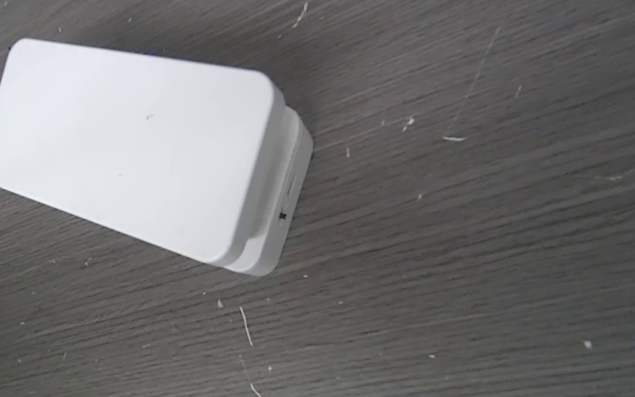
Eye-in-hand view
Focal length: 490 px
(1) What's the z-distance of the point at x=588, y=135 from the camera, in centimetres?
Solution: 19.9 cm
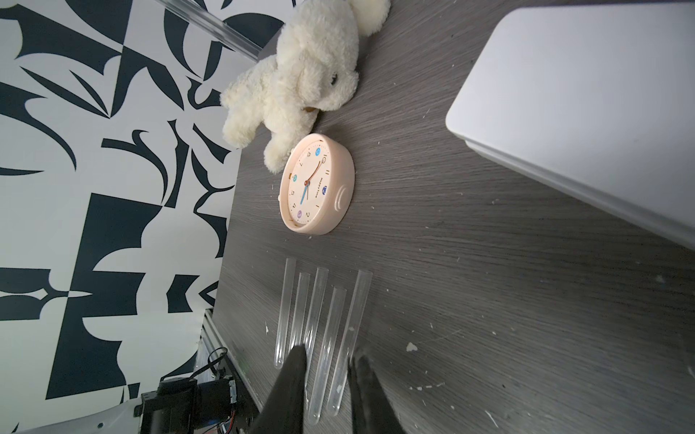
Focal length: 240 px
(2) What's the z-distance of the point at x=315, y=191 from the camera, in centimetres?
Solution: 30.2 cm
